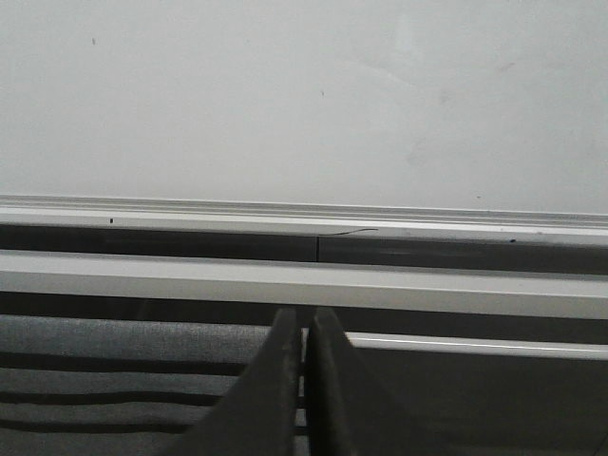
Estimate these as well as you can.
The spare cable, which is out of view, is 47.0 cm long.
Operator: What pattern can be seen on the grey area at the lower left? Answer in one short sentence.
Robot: It has dark horizontal stripes across it.
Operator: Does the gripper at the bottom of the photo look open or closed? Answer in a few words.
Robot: Closed or nearly closed
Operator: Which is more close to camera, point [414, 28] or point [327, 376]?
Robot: Point [327, 376].
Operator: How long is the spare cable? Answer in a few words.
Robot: 47.0 cm
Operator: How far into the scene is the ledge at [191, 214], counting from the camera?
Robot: 26.4 centimetres.
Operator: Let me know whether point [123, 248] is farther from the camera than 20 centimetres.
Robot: Yes.
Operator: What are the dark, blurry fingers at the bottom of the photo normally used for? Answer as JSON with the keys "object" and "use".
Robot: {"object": "gripper fingers", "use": "grasping and holding things"}
